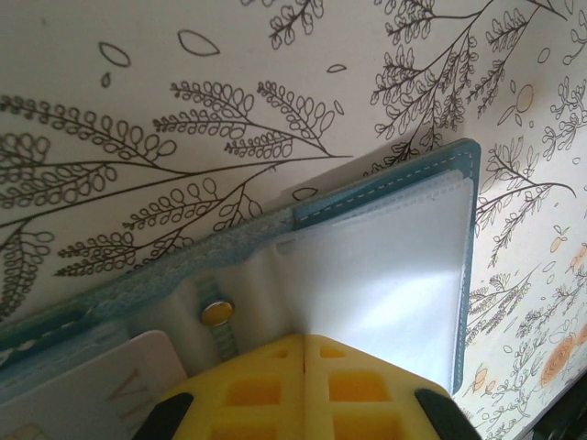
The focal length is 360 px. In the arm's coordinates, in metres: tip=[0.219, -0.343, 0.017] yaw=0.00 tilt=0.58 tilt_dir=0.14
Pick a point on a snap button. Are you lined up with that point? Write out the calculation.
Snap button: at (217, 314)
Going straight down, the gripper lands at: (295, 343)
Gap right in the picture ≈ -0.021 m
Gap up in the picture ≈ 0.020 m
Picture right, in the arm's axes = (cos(yaw), sin(yaw)) = (cos(0.00), sin(0.00)) = (1.000, 0.000)
Picture up, in the arm's axes = (-sin(yaw), cos(yaw)) = (0.000, 1.000)
Move = gap right · picture right + gap up · picture up = -0.021 · (1.000, 0.000) + 0.020 · (0.000, 1.000) = (-0.021, 0.020) m
New position = tip + move = (0.219, -0.343) + (-0.021, 0.020) = (0.198, -0.323) m
Length of the move = √((-0.021)² + 0.020²) = 0.029 m
Lined up (within 0.02 m)? 0.029 ≥ 0.02, so no
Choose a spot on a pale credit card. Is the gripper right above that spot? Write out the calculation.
Pale credit card: at (96, 379)
Going straight down, the gripper lands at: (295, 343)
Gap right in the picture ≈ -0.045 m
Gap up in the picture ≈ 0.016 m (measured parallel to the ground, though from here the point appears below the landing spot)
Picture right, in the arm's axes = (cos(yaw), sin(yaw)) = (cos(0.00), sin(0.00)) = (1.000, 0.000)
Picture up, in the arm's axes = (-sin(yaw), cos(yaw)) = (0.000, 1.000)
Move = gap right · picture right + gap up · picture up = -0.045 · (1.000, 0.000) + 0.016 · (0.000, 1.000) = (-0.045, 0.016) m
New position = tip + move = (0.219, -0.343) + (-0.045, 0.016) = (0.174, -0.327) m
Length of the move = √((-0.045)² + 0.016²) = 0.048 m
Lined up (within 0.02 m)? 0.048 ≥ 0.02, so no
